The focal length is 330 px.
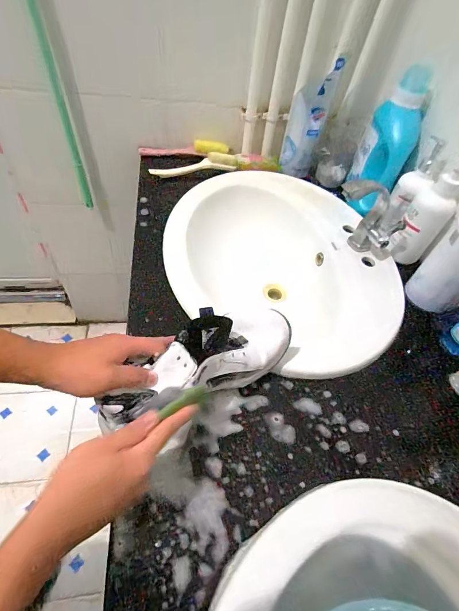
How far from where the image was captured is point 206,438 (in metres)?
0.42

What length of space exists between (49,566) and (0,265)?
4.335 ft

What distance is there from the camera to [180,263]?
0.63 m

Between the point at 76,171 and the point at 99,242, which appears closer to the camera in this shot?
the point at 76,171

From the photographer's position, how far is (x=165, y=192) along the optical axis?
73.8cm

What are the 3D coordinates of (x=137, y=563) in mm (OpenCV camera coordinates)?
(-95, 268, 337)

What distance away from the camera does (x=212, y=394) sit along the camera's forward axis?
1.473ft

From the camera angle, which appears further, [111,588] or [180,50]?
[180,50]

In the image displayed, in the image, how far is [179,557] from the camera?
34.3cm

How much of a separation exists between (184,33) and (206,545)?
0.93m

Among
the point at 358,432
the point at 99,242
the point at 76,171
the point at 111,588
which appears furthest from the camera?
the point at 99,242

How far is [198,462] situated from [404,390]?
32.2 cm

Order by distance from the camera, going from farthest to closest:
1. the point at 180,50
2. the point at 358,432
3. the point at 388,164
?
1. the point at 180,50
2. the point at 388,164
3. the point at 358,432

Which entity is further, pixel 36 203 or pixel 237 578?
pixel 36 203

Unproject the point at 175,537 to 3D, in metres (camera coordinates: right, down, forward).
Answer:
(-0.059, 0.253, 0.353)

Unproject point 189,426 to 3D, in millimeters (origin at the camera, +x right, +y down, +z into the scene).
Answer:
(-52, 158, 424)

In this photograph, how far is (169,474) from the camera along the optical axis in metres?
0.39

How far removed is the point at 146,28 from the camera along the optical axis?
733 mm

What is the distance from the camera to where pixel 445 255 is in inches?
20.50

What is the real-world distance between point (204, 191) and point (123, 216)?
574 mm

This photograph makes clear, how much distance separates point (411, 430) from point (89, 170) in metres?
1.14

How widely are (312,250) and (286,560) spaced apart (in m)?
0.54

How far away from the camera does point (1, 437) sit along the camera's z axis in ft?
3.62
